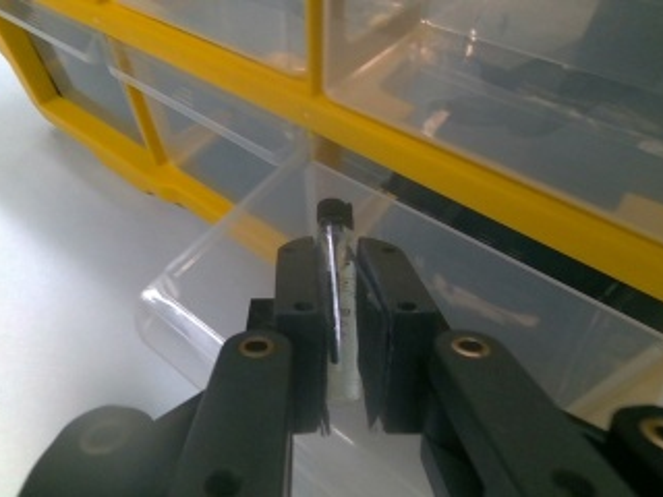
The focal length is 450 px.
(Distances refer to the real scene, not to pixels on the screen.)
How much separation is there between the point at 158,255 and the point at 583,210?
21.5 centimetres

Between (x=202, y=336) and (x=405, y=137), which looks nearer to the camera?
(x=202, y=336)

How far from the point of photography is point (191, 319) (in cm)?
11.2

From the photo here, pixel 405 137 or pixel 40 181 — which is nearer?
pixel 405 137

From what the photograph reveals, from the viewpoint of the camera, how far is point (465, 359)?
0.227 feet

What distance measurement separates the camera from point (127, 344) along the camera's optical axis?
220 millimetres

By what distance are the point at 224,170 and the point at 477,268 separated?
0.14m

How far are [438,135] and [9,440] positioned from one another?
0.723 ft

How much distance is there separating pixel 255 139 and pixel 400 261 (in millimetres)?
98

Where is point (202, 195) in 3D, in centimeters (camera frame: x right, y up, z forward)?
(-7.4, 3.0, 25.1)

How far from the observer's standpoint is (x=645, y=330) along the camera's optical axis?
0.12m

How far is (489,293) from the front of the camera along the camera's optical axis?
0.440 ft

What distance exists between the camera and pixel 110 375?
0.688 feet

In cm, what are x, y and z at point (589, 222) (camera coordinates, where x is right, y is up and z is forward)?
(6.2, 0.6, 11.3)

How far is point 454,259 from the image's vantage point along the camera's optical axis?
0.13 m

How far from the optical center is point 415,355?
0.08 m

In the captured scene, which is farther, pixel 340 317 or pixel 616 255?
pixel 616 255

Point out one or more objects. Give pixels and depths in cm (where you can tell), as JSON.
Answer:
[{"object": "drawer", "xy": [489, 299], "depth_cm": 13.4}, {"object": "small clear vial", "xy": [336, 280]}]
